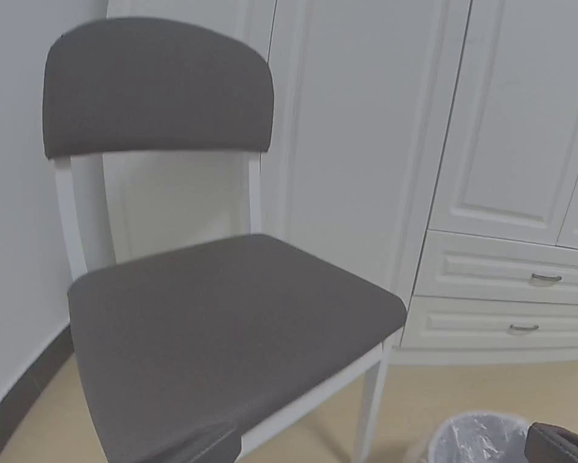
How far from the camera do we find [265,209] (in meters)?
0.748

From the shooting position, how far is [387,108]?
0.640 meters

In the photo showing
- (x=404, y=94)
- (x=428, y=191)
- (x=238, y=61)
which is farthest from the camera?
(x=428, y=191)

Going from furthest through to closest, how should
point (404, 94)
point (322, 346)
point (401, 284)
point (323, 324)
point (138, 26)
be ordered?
1. point (401, 284)
2. point (404, 94)
3. point (138, 26)
4. point (323, 324)
5. point (322, 346)

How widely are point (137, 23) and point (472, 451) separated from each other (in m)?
0.857

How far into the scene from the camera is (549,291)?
2.318 ft

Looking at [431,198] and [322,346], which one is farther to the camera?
[431,198]

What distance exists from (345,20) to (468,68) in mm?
280

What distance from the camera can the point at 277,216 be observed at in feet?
2.468

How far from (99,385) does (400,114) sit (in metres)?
0.679

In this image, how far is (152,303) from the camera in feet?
1.290

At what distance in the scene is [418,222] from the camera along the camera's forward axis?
2.328 feet

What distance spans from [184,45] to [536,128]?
29.72 inches

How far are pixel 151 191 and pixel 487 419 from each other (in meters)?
0.856

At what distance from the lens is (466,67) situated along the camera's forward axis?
1.904 feet

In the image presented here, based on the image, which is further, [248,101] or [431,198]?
[431,198]

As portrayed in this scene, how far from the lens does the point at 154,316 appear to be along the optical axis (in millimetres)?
367

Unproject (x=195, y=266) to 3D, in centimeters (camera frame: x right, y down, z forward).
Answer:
(-14.4, 5.1, 49.4)

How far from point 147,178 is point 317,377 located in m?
0.644

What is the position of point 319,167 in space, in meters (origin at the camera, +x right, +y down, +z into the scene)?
(0.064, -0.141, 0.702)

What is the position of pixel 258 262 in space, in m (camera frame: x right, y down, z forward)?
(-0.049, 0.049, 0.514)

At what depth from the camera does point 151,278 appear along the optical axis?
45.4cm

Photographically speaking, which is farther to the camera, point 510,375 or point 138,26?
point 510,375
